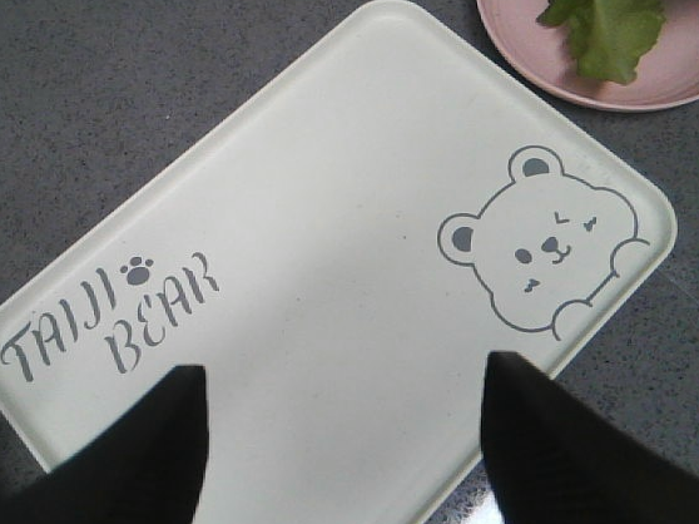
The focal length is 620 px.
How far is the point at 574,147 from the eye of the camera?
16.02 inches

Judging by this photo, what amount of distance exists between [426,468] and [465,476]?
23 millimetres

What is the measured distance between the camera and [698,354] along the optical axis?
0.37 meters

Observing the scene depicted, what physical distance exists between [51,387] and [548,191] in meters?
0.33

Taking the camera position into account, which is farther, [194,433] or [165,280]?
[165,280]

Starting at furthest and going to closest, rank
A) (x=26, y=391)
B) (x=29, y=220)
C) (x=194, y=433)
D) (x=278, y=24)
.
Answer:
1. (x=278, y=24)
2. (x=29, y=220)
3. (x=26, y=391)
4. (x=194, y=433)

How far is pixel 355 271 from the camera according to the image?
391mm

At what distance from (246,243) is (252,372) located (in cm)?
8.3

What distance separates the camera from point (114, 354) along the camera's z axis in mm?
383

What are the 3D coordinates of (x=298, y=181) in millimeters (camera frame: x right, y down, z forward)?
(-34, -54, 413)

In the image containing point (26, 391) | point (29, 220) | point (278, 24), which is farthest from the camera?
point (278, 24)

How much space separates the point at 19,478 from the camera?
367 mm

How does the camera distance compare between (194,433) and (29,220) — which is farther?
(29,220)

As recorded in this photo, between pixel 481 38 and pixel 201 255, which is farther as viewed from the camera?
pixel 481 38

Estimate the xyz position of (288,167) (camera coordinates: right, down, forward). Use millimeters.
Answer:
(-41, -64, 416)

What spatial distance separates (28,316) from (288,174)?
0.19m

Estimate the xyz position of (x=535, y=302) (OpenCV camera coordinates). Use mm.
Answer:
(113, 25, 380)

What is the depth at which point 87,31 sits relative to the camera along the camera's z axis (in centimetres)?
47.3

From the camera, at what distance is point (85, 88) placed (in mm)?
454

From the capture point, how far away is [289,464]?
356mm

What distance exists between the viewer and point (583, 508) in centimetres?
8.0

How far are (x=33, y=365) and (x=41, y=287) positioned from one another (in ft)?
0.16

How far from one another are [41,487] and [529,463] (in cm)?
6.9
